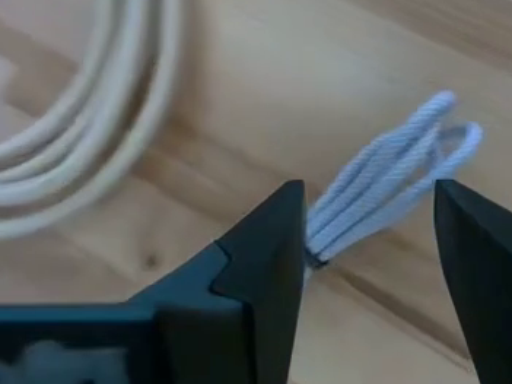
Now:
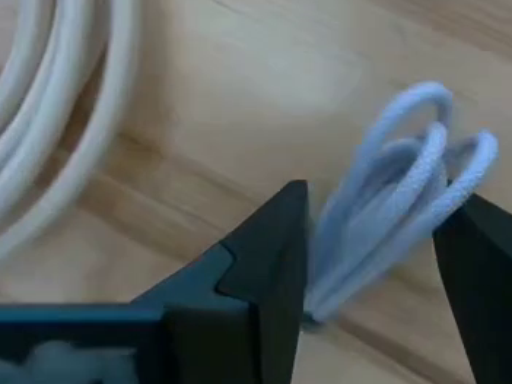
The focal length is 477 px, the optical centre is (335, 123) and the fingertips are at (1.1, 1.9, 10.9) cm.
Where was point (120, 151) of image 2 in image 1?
[168, 130]
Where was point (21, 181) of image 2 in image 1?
[89, 155]
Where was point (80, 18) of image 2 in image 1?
[140, 26]
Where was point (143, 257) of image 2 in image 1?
[183, 215]
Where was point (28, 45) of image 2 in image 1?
[101, 48]
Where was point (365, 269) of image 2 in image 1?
[358, 229]
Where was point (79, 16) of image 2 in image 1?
[138, 24]
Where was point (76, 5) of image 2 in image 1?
[136, 15]
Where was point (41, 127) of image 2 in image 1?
[108, 112]
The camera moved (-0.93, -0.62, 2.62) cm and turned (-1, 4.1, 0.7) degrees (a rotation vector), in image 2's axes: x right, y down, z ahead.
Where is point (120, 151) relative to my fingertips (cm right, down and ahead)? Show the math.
In image 1: (168, 130)
Lens distortion: small
Corrected for the turn = (168, 130) rotated by (1, -4.1, -0.7) degrees = (129, 124)
Parallax in y = 124 - 151 = -27 px
Pixels from centre = 124 - 123 = 1 px
Depth = (focal length · move down - pixels from centre · move ahead) / parallax = (477 · (-0.62) - 1 · 2.62) / (-27) = (-295.74 - 2.62) / (-27) = -298.36 / (-27) = 11.1 cm
Right of the camera = (x - centre x) · depth / focal length = (120 - 335) · 11.1 / 477 = -5.0 cm
Down from the camera = (y - centre y) · depth / focal length = (151 - 123) · 11.1 / 477 = 0.7 cm
From the fingertips = (right, down, depth) - fingertips = (-5.0, 0.7, 11.1) - (1.1, 1.9, 10.9) = (-6.1, -1.2, 0.2) cm
Between the fingers? no
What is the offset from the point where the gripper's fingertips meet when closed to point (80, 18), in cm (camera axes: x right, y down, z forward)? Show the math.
In image 1: (140, 26)
Lens distortion: small
Corrected for the turn = (140, 26) rotated by (1, -4.1, -0.7) degrees = (97, 17)
Parallax in x = 97 - 80 = 17 px
Pixels from centre = 97 - 335 = -238 px
Depth = (focal length · move right - pixels from centre · move ahead) / parallax = (477 · (-0.93) - (-238) · 2.62) / 17 = (-443.61 - (-623.56)) / 17 = 179.95 / 17 = 10.6 cm
Right of the camera = (x - centre x) · depth / focal length = (80 - 335) · 10.6 / 477 = -5.7 cm
Down from the camera = (y - centre y) · depth / focal length = (18 - 123) · 10.6 / 477 = -2.3 cm
From the fingertips = (right, down, depth) - fingertips = (-5.7, -2.3, 10.6) - (1.1, 1.9, 10.9) = (-6.8, -4.2, -0.3) cm
Between the fingers? no
